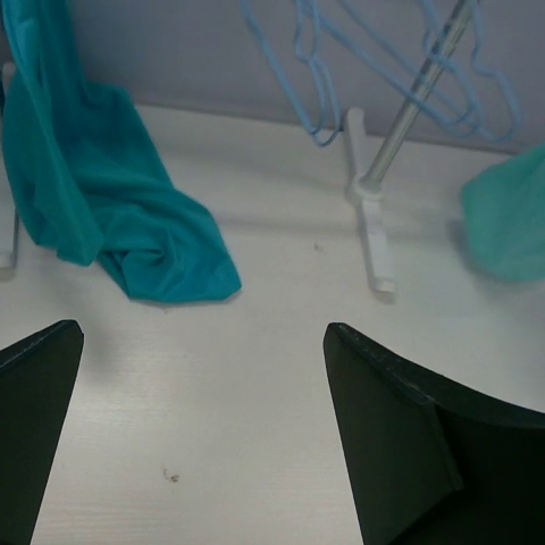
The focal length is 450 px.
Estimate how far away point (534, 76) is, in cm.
72.3
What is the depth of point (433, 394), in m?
0.083
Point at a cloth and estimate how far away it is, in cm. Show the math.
Location: (525, 203)
Edges: (522, 153), (522, 279)
Apparent size = 279 - 153 = 126 px
True size ~ 17.3 cm
Depth = focal length * true size / apparent size = 450 * 17.3 / 126 = 61.8 cm
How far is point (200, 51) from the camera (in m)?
0.682
